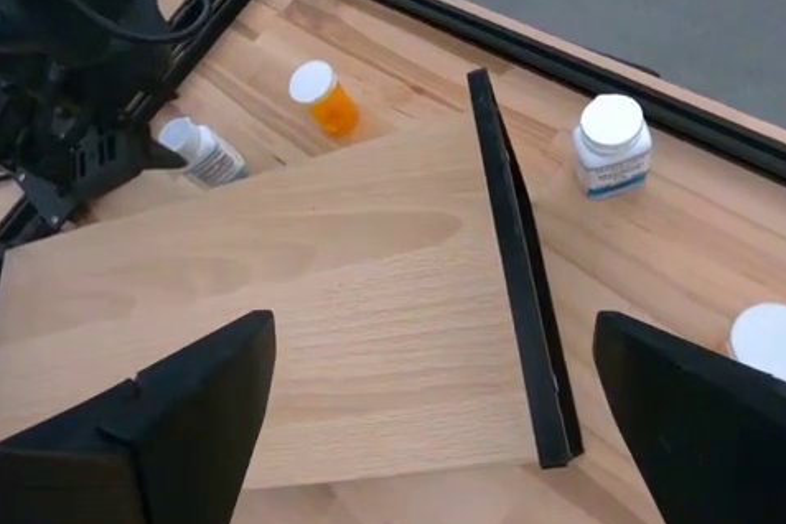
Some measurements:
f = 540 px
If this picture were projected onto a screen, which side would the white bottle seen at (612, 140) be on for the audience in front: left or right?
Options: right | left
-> right
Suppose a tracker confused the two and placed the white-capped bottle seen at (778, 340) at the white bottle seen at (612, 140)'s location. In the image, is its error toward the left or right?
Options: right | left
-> left
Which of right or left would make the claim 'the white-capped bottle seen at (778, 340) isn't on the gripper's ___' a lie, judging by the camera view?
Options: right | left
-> right
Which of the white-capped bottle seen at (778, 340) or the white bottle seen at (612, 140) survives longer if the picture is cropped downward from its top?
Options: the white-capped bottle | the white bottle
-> the white-capped bottle
